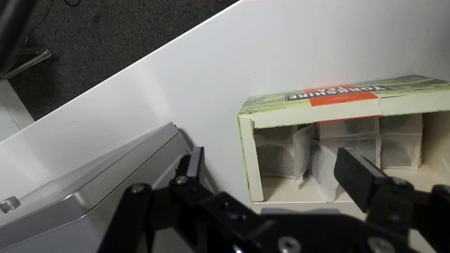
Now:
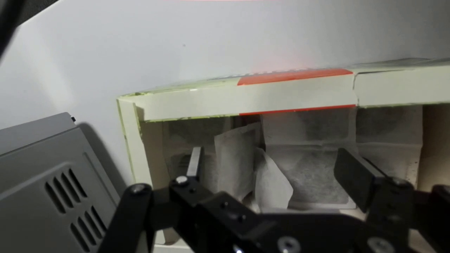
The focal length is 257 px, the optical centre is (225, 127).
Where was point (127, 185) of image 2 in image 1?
[211, 170]
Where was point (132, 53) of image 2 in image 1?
[219, 79]
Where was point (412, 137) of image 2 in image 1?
[416, 129]
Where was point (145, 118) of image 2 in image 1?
[255, 126]
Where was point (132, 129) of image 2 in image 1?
[247, 133]
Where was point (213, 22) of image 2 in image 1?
[277, 57]
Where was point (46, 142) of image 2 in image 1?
[169, 143]
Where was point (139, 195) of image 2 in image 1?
on the gripper
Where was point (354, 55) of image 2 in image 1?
[376, 74]
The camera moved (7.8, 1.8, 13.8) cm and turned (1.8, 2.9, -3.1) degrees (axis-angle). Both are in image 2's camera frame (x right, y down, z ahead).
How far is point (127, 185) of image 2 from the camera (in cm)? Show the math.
Match in image 1: (211, 170)
Lens distortion: small
Corrected for the turn = (211, 170) rotated by (-1.8, -2.9, 3.1) degrees = (195, 177)
Disparity in x = 195 - 127 = 68 px
Pixels from centre = 195 - 225 = -30 px
Depth = (focal length * move right - pixels from centre * move ahead) / disparity = (257 * 7.8 - (-30) * 13.8) / 68 = (2004.6 - (-414)) / 68 = 2418.6 / 68 = 35.6 cm
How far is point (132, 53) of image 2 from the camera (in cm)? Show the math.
Match in image 1: (219, 79)
Lens distortion: small
Corrected for the turn = (219, 79) rotated by (-1.8, -2.9, 3.1) degrees = (208, 87)
Disparity in x = 208 - 132 = 76 px
Pixels from centre = 208 - 225 = -17 px
Depth = (focal length * move right - pixels from centre * move ahead) / disparity = (257 * 7.8 - (-17) * 13.8) / 76 = (2004.6 - (-234.6)) / 76 = 2239.2 / 76 = 29.5 cm
